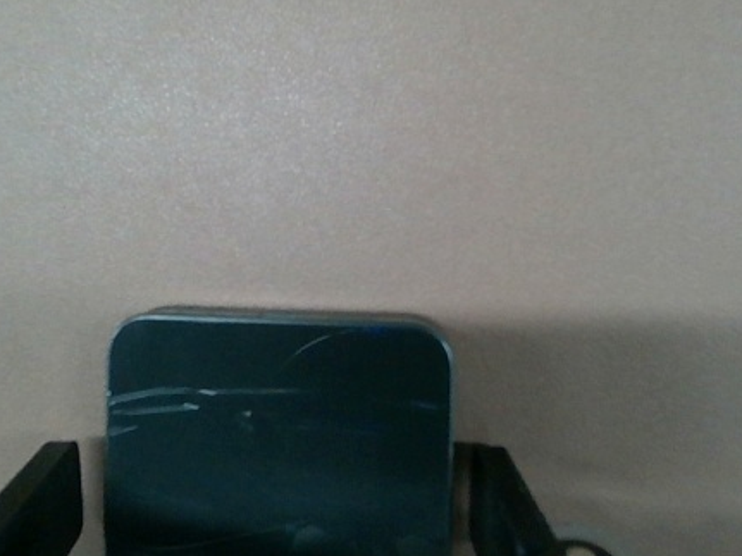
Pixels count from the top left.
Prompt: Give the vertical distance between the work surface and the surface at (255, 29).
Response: 0.0 centimeters

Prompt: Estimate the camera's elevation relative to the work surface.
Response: 14.7 centimeters

